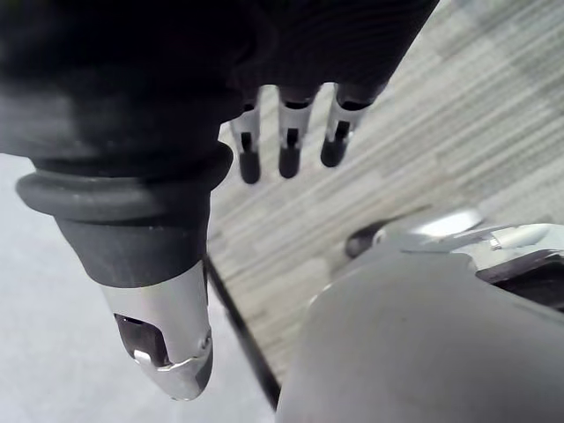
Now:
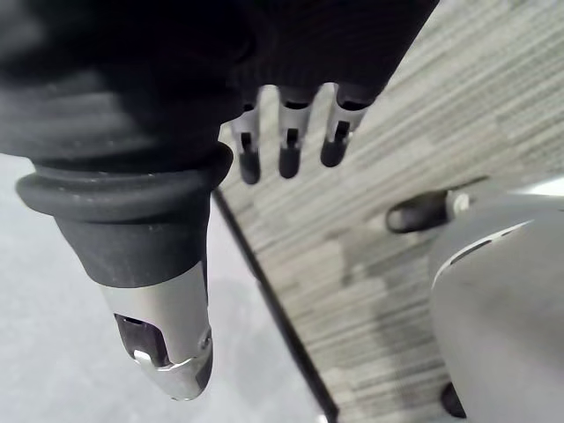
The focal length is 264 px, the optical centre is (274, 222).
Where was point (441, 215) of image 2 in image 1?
hidden
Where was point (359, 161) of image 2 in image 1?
[319, 193]
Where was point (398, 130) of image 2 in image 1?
[353, 165]
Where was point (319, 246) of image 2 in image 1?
[285, 273]
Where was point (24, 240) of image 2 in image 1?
out of view
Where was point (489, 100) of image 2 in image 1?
[428, 139]
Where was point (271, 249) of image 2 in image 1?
[240, 277]
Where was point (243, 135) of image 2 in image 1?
on the gripper
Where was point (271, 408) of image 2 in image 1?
out of view
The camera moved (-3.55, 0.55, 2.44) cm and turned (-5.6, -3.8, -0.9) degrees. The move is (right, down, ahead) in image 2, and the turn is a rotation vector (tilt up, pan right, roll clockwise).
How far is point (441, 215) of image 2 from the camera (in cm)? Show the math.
Same point in image 1: hidden, so can't triangulate
Estimated depth ≈ 48.3 cm
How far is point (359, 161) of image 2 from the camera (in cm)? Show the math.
Same point in image 1: (319, 193)
Lens distortion: small
With the camera's turn undone = (319, 193) rotated by (5.6, 3.8, 0.9) degrees = (339, 167)
Shift in x = 339 - 359 = -20 px
Pixels from centre = 339 - 274 = 65 px
Depth = (focal length · move right - pixels from centre · move ahead) / shift = (264 · (-3.55) - 65 · 2.44) / (-20) = (-937.2 - 158.6) / (-20) = -1095.8 / (-20) = 54.8 cm
